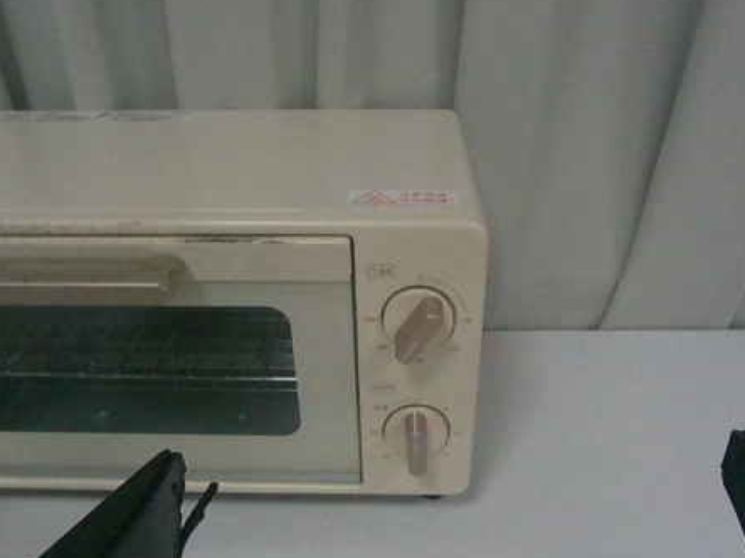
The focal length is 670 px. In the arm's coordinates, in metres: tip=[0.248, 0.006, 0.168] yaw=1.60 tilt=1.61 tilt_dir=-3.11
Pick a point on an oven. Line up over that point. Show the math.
Oven: pixel (416, 373)
Spot straight below the gripper: below the picture
Offset right in the picture ≈ 0.011 m
Offset up in the picture ≈ 0.218 m
Picture right, in the arm's axes = (cos(yaw), sin(yaw)) = (cos(1.60), sin(1.60)) = (-0.029, 1.000)
Picture up, in the arm's axes = (-sin(yaw), cos(yaw)) = (-1.000, -0.029)
Move = offset right × picture right + offset up × picture up = 0.011 × (-0.029, 1.000) + 0.218 × (-1.000, -0.029) = (-0.218, 0.005) m
Target = tip + move = (0.248, 0.006) + (-0.218, 0.005) = (0.030, 0.011) m
Length of the move = √((-0.218)² + 0.005²) = 0.218 m
Lined up before the move (within 0.02 m)? 0.218 ≥ 0.02, so no
